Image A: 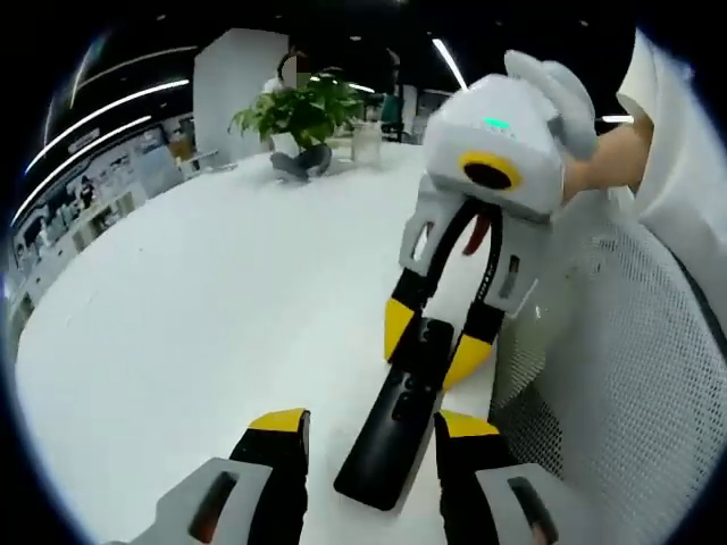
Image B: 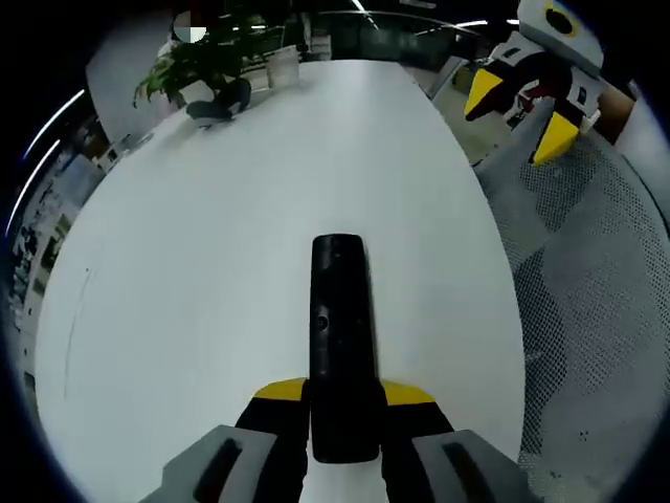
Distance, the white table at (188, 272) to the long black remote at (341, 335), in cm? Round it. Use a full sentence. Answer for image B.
A straight line from the white table at (188, 272) to the long black remote at (341, 335) would be 16 centimetres long.
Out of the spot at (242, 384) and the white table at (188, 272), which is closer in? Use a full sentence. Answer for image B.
Between the spot at (242, 384) and the white table at (188, 272), the one more in the foreground is the spot at (242, 384).
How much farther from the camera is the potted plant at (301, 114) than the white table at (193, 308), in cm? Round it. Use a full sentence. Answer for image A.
Subtracting the depth of the white table at (193, 308) from that of the potted plant at (301, 114) gives 27 centimetres.
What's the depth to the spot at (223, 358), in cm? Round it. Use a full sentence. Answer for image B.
The spot at (223, 358) appears at a camera distance of 14 centimetres.
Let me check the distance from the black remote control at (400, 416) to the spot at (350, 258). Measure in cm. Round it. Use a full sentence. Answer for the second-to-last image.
A straight line from the black remote control at (400, 416) to the spot at (350, 258) would be 20 centimetres long.
